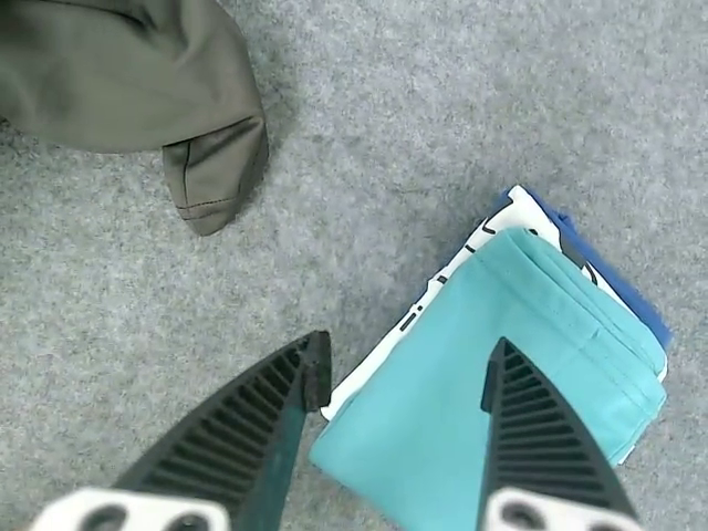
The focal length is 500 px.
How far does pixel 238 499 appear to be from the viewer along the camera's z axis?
0.080 meters

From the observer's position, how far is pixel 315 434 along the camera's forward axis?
29.7 centimetres

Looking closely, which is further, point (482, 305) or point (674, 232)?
point (674, 232)

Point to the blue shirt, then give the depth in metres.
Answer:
(601,267), 0.311 metres

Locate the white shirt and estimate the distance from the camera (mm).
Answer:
[379, 361], 265 mm

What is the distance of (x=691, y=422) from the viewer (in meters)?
0.359

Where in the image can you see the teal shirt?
[445, 431]

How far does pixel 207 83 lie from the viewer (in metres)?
0.240

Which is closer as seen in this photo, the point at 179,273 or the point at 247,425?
the point at 247,425

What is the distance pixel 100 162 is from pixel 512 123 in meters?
0.240

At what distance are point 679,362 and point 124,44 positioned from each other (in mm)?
395

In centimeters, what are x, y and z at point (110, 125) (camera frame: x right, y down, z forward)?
(-12.4, -6.8, 24.3)

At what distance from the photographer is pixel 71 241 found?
26.2cm

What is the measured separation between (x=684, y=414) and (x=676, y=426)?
1.0 centimetres

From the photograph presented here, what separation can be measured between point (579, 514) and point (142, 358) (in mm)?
254

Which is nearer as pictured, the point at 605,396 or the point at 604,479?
the point at 604,479

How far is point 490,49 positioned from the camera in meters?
0.308

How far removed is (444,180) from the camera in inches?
12.05

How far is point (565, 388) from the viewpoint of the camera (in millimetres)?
262

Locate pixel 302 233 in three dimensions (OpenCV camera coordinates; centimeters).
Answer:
(-3.6, -1.9, 28.9)
